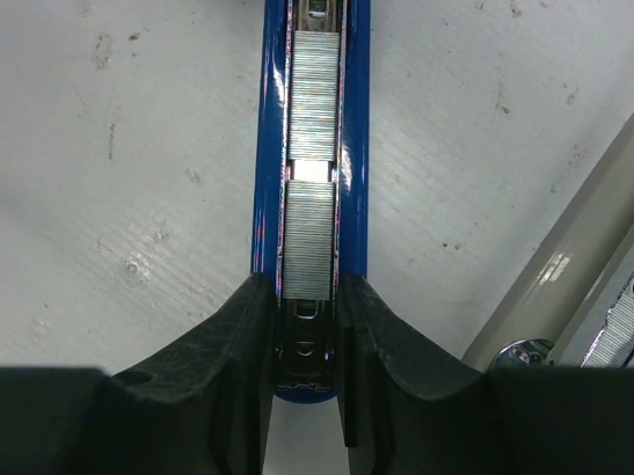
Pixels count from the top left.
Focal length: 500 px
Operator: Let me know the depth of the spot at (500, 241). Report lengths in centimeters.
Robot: Around 16.0 cm.
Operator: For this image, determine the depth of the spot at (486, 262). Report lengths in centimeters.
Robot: Roughly 16.0 cm from the viewpoint.
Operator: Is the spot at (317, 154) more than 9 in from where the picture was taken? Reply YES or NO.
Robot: NO
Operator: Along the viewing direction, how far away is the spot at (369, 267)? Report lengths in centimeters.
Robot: The camera is 16.1 cm from the spot at (369, 267).
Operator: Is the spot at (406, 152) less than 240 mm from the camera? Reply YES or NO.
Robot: YES
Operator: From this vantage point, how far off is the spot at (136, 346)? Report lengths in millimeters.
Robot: That's 164 mm.
